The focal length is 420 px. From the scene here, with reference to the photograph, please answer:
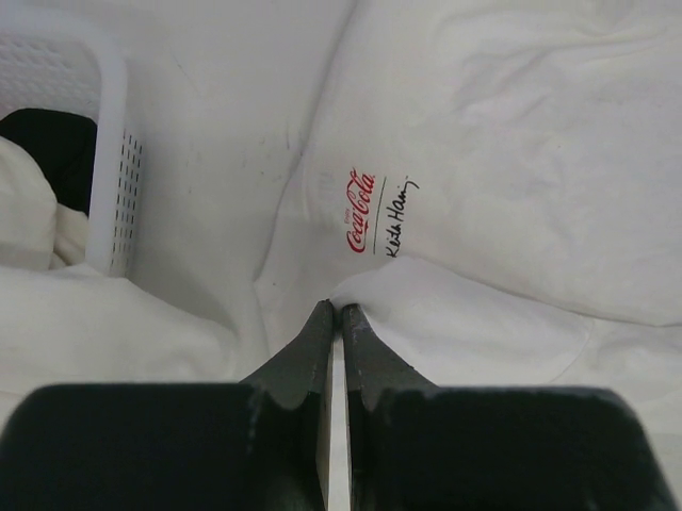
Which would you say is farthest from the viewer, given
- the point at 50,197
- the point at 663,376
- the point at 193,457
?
the point at 663,376

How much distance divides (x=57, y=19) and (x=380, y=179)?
22.1 centimetres

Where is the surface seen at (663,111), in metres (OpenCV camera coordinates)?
(0.252, -0.119, 0.326)

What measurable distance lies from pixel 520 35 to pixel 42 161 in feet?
1.200

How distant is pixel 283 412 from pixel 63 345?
21.0 centimetres

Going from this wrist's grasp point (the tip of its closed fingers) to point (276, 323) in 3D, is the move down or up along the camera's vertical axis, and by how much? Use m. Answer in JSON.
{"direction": "down", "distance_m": 0.031}

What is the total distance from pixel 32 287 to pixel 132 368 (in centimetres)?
6.4

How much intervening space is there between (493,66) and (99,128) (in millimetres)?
283

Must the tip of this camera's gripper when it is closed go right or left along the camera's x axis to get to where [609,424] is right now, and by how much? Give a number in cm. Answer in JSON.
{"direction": "right", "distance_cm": 2.2}

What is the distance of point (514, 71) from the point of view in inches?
12.84

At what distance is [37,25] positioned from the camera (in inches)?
8.91

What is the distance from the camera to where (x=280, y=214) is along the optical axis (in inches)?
12.93

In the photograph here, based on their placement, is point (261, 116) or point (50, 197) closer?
point (50, 197)

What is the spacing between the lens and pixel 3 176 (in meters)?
0.262

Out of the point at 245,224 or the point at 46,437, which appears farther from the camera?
the point at 245,224

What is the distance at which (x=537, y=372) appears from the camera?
0.292 meters

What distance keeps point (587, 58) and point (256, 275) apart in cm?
31.2

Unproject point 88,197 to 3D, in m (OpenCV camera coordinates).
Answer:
(-0.172, -0.044, 0.280)

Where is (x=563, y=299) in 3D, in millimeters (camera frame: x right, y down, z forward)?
(172, 29, 324)

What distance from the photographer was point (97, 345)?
213mm

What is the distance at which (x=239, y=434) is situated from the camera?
0.103 feet

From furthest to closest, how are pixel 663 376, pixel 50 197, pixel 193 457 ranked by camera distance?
pixel 663 376 > pixel 50 197 > pixel 193 457

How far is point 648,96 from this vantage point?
326 mm

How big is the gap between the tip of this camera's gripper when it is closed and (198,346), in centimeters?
14.9

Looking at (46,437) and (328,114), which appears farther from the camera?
(328,114)

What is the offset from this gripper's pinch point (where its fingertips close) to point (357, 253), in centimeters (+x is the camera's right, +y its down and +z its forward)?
(1.2, -2.3, 17.4)

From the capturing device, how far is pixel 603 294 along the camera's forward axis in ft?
1.065
